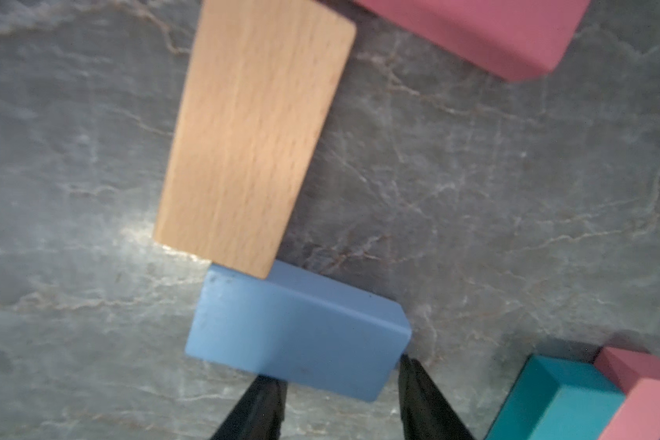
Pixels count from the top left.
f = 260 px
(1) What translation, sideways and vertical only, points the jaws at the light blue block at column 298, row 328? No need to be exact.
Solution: Approximately 12 millimetres to the left and 31 millimetres up.
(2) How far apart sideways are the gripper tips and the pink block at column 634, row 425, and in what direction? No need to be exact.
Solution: Close to 116 millimetres to the right.
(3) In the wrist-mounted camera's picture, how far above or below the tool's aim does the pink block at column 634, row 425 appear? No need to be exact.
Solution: Move 24 millimetres down.
